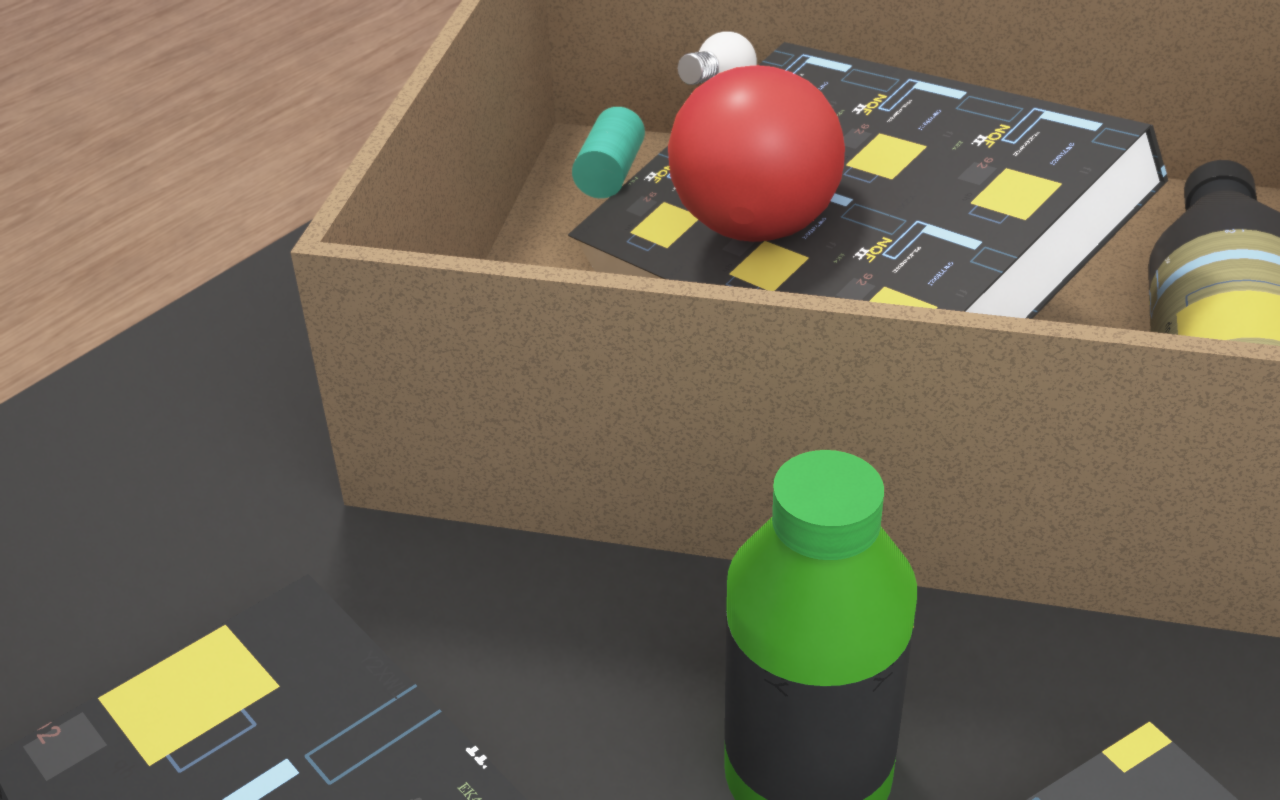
(1) Depth of the point at (222, 145) from the viewer? Reply in plain English.
Solution: I'd say 208 centimetres.
(2) Depth of the bulb near (716, 58) from the viewer? Reply in plain English.
Solution: I'd say 69 centimetres.
(3) Depth of the bottle near (817, 639) from the viewer? Reply in plain English.
Solution: I'd say 42 centimetres.
